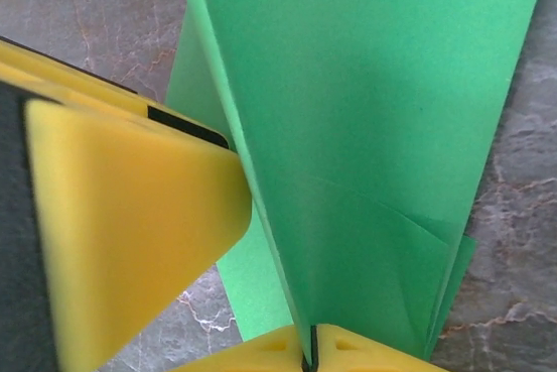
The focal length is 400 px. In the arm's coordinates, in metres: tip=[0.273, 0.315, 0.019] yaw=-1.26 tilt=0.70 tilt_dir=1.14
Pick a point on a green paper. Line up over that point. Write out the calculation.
Green paper: pixel (363, 69)
Going straight down, the gripper lands at: (321, 337)
Gap right in the picture ≈ 0.011 m
Gap up in the picture ≈ 0.064 m
Picture right, in the arm's axes = (cos(yaw), sin(yaw)) = (cos(-1.26), sin(-1.26)) = (0.306, -0.952)
Picture up, in the arm's axes = (-sin(yaw), cos(yaw)) = (0.952, 0.306)
Move = gap right × picture right + gap up × picture up = 0.011 × (0.306, -0.952) + 0.064 × (0.952, 0.306) = (0.064, 0.009) m
Goal = tip + move = (0.273, 0.315) + (0.064, 0.009) = (0.337, 0.324) m
Length of the move = √(0.064² + 0.009²) = 0.065 m
Lined up already (within 0.02 m)? 0.065 ≥ 0.02, so no
